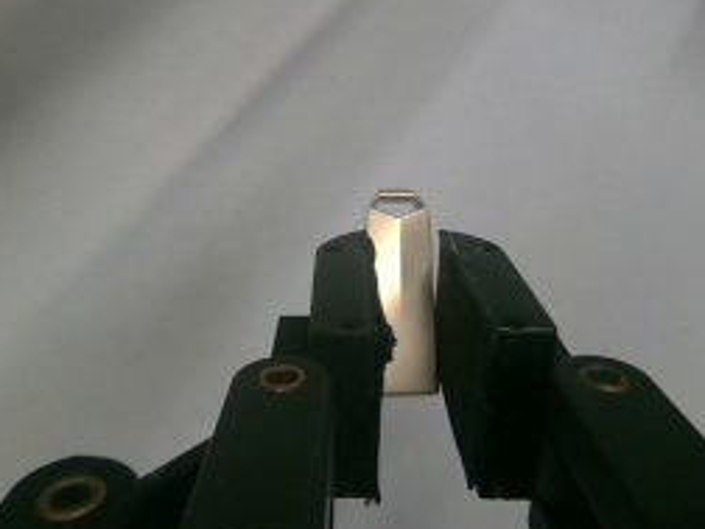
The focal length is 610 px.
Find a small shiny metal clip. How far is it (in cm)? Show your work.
Position in the image: (395, 219)
Edges: (395, 190), (411, 394)
Size in the image = √((411 − 395)² + (394 − 190)²) = 205 px
True size ≈ 3.3 cm
Distance from the camera = focal length × true size ÷ size in the image = 610 × 3.3 ÷ 205 = 9.8 cm
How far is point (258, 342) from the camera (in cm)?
15.2
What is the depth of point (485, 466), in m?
0.081
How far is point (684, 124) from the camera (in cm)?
21.0
